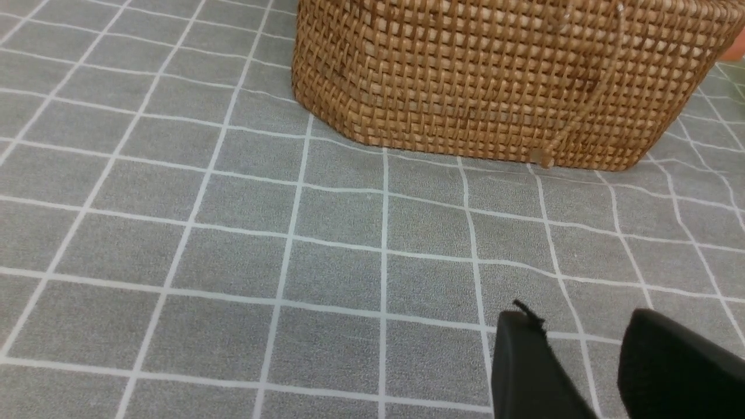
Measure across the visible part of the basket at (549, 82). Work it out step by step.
Physical span ≈ 24.9 cm
Edges: (292, 85), (697, 85)
Span in pixels = 697 − 292 = 405 px
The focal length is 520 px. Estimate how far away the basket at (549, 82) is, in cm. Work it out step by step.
Distance = focal length × physical span ÷ span in pixels = 520 × 24.9 ÷ 405 = 32.0 cm
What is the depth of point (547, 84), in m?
0.306
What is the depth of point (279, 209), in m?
0.281
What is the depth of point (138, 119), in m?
0.310
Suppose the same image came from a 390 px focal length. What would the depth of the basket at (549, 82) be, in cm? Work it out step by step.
Distance = focal length × physical span ÷ span in pixels = 390 × 24.9 ÷ 405 = 24.0 cm
